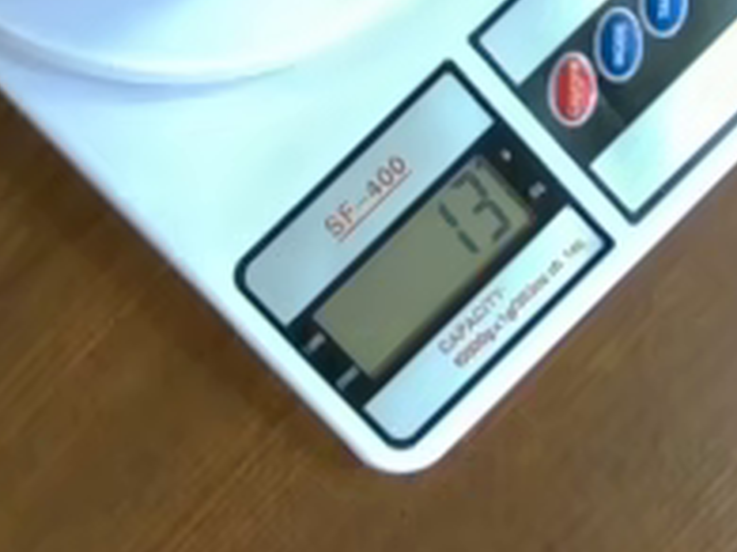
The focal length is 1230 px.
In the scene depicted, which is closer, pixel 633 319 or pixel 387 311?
pixel 387 311

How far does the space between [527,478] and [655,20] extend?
4.27 inches

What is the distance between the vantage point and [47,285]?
285 mm

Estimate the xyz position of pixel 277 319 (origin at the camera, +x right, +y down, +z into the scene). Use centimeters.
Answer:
(-2.0, 1.0, 26.9)

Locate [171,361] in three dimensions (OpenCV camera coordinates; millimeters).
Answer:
(-46, 20, 286)

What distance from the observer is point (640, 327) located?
29.8 cm

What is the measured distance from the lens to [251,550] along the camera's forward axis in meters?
0.283

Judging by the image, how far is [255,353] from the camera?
28.8 centimetres

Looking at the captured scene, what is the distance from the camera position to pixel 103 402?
0.283m

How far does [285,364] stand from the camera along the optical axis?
269 mm

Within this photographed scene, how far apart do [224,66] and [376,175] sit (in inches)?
1.61

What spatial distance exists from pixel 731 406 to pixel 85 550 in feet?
0.516

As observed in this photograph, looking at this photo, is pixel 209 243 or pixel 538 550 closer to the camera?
pixel 209 243

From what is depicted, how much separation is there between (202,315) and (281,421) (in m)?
0.031

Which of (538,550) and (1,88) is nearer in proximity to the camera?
(1,88)

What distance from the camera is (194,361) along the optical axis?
0.940 ft

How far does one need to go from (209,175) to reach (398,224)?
0.043 meters

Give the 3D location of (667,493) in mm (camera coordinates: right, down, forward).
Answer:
(71, 52, 294)

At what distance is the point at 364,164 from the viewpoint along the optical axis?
27.3cm

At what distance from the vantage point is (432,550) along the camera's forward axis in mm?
287

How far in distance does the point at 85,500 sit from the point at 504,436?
0.100 meters
